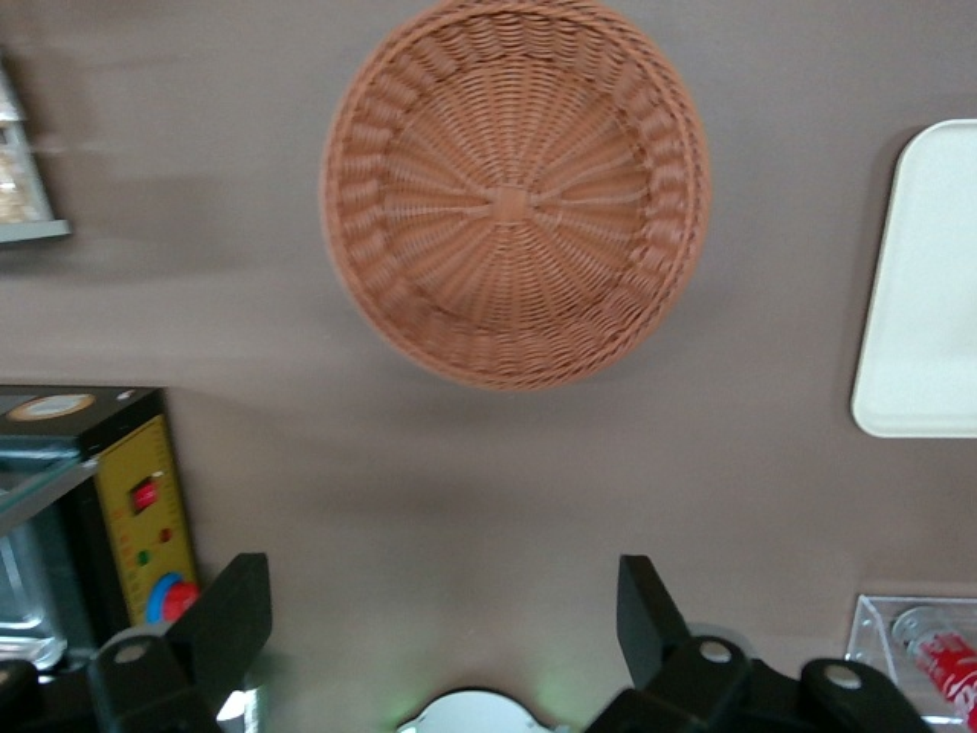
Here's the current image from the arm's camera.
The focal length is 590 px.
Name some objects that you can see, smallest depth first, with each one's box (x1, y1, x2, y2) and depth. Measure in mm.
round wicker basket: [322, 0, 710, 389]; 481 mm
black and yellow machine: [0, 386, 198, 672]; 488 mm
white rectangular tray: [852, 121, 977, 438]; 520 mm
red soda can: [893, 606, 977, 733]; 563 mm
clear plastic container: [846, 596, 977, 733]; 613 mm

